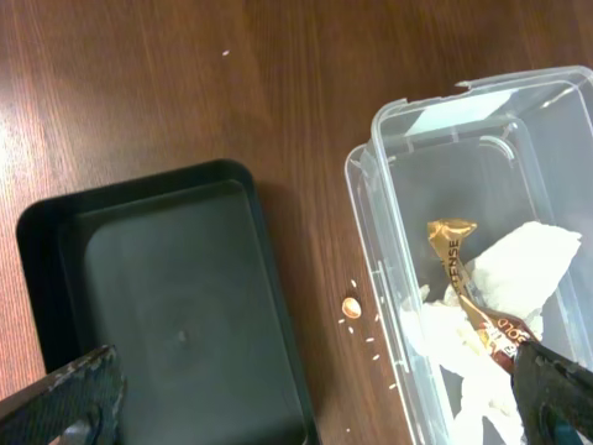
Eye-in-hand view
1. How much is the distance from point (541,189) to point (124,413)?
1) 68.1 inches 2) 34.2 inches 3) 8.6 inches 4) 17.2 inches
4)
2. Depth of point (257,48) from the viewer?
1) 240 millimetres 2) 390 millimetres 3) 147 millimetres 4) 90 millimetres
2)
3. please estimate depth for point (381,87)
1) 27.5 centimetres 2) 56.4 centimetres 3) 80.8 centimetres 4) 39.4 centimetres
4)
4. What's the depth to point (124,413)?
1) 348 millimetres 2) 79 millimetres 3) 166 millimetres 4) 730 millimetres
1)
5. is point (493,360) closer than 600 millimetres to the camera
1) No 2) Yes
2)
